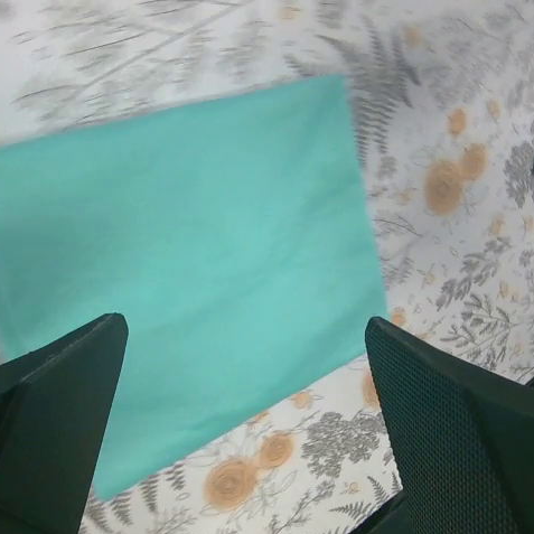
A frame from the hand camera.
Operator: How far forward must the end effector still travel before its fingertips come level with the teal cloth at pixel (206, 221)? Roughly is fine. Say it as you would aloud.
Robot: five inches
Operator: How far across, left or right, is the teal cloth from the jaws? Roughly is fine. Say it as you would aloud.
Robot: left by one inch
